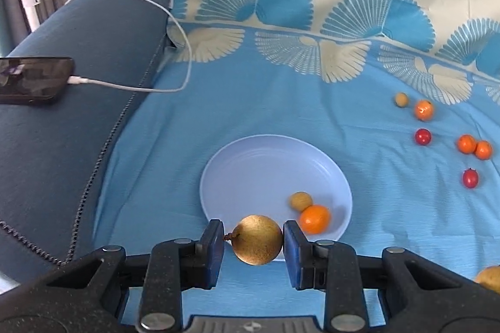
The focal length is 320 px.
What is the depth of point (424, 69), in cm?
66.7
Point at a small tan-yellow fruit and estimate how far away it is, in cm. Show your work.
Position in the image: (255, 238)
Opposite edges: (240, 259), (273, 220)
Span in pixels = √((273 − 240)² + (259 − 220)²) = 51 px
Actual span ≈ 2.3 cm
Distance = focal length × actual span ÷ span in pixels = 320 × 2.3 ÷ 51 = 14.4 cm
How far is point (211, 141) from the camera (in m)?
0.480
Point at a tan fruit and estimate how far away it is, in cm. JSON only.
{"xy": [494, 277], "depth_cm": 14.0}
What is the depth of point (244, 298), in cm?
32.9
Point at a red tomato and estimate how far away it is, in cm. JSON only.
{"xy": [422, 136], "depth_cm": 50.9}
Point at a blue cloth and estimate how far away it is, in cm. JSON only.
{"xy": [171, 130], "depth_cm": 48.7}
